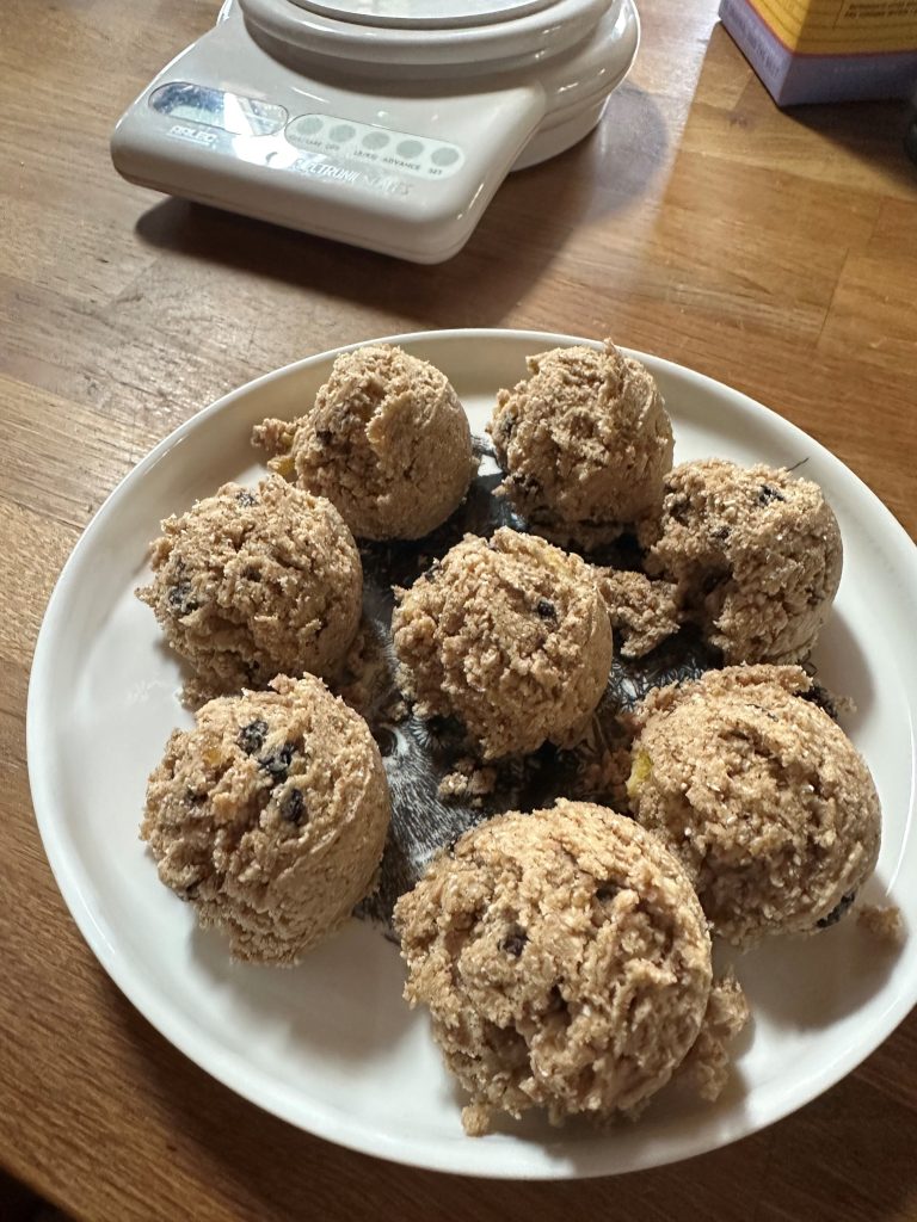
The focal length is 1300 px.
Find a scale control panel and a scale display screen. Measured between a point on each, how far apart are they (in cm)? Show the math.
Scale control panel: pixel (296, 133), depth ≈ 46.2 cm
Scale display screen: pixel (217, 109), depth ≈ 47.1 cm
Difference across the image ≈ 3.2 cm
Depth difference = 47.1 − 46.2 = 0.9 cm
Distance = √(difference across the image² + depth difference²) = √(3.2² + 0.9²) = 3.3 cm
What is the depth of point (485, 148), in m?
0.454
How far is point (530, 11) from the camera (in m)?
0.464
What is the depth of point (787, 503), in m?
0.345
